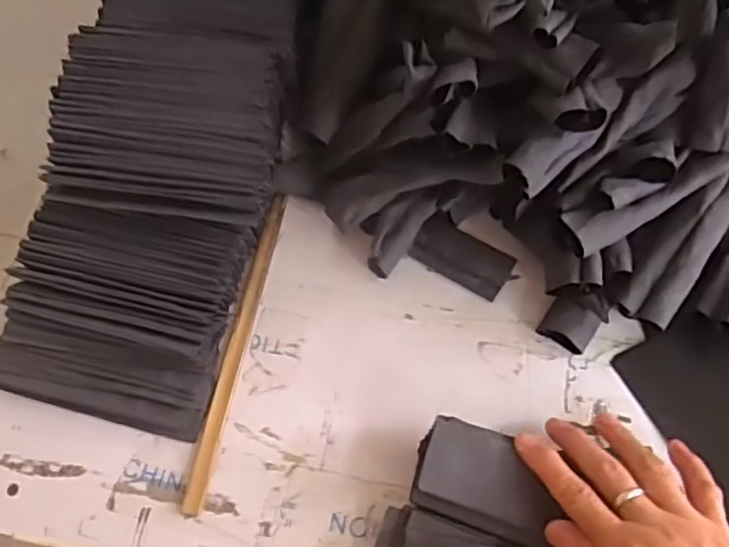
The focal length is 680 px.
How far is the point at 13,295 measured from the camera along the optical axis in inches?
18.55

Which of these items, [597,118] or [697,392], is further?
[697,392]

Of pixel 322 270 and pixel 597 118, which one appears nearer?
pixel 597 118

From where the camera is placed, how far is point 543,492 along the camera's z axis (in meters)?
0.42

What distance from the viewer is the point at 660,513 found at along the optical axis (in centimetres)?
38.7

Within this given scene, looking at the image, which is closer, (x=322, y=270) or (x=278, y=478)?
(x=278, y=478)

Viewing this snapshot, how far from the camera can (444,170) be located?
18.72 inches

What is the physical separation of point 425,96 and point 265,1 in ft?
0.55

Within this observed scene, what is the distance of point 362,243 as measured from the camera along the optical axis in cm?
52.6

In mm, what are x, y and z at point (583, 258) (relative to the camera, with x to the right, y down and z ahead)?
(145, -10, 459)

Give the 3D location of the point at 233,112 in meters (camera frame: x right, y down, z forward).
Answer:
(-0.092, -0.112, 0.469)

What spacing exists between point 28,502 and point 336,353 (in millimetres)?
231

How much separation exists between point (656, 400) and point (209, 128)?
0.38m

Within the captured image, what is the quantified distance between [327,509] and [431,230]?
21.7cm

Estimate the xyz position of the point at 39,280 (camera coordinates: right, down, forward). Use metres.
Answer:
(-0.233, 0.005, 0.474)

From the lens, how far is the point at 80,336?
18.72 inches

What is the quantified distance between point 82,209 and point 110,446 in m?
0.17

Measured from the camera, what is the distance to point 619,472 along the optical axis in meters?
0.41

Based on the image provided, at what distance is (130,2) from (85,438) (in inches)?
13.22

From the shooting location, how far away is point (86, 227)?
478mm

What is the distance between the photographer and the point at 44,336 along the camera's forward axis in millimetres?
476
